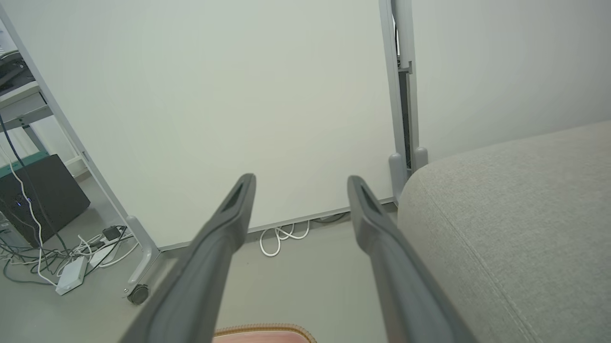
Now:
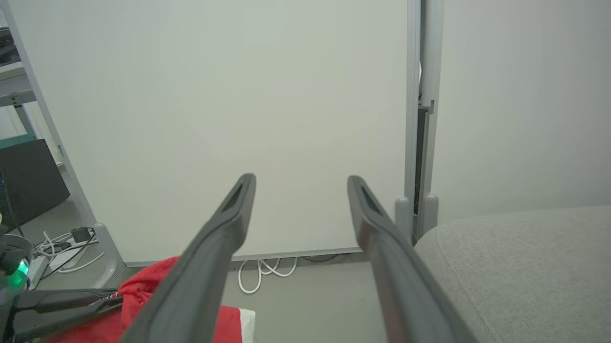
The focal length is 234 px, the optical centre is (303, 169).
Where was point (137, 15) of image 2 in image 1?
[133, 22]
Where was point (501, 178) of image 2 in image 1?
[482, 124]
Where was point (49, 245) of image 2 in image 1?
[85, 246]
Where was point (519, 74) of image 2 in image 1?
[486, 25]
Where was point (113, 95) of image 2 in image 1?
[124, 98]
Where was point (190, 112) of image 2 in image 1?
[195, 104]
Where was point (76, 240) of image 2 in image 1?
[108, 238]
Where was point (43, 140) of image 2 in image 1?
[56, 155]
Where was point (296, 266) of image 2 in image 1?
[309, 228]
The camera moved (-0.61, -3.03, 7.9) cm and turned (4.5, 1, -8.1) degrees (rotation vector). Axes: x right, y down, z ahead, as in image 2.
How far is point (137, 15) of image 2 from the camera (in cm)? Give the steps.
Match in image 1: (133, 22)
Lens distortion: too large to triangulate
Depth: about 52.5 cm
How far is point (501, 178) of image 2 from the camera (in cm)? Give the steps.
Match in image 1: (482, 124)
Lens distortion: too large to triangulate
Depth: about 62.8 cm
